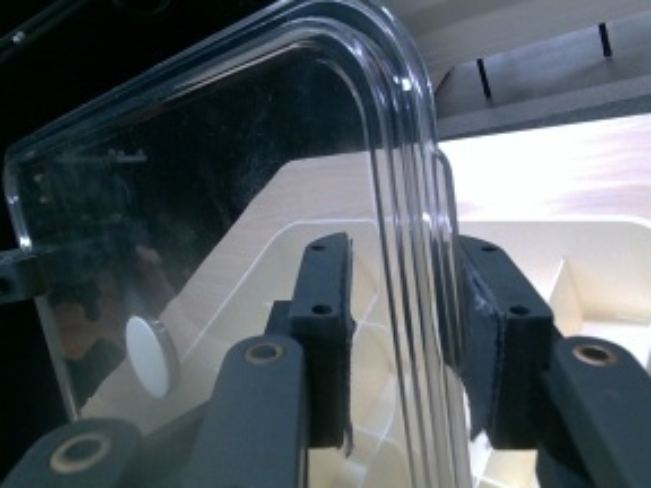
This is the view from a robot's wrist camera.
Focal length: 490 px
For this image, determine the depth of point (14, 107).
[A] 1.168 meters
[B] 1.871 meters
A
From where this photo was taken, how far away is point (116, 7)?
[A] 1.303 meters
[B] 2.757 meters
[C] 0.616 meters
A
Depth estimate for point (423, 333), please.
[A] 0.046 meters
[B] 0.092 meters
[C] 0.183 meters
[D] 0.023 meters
B
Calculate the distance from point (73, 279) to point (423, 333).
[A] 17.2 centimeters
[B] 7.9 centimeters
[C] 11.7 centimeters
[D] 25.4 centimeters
D
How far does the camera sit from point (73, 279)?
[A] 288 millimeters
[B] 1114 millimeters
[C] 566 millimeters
A
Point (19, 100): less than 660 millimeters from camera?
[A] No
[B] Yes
A
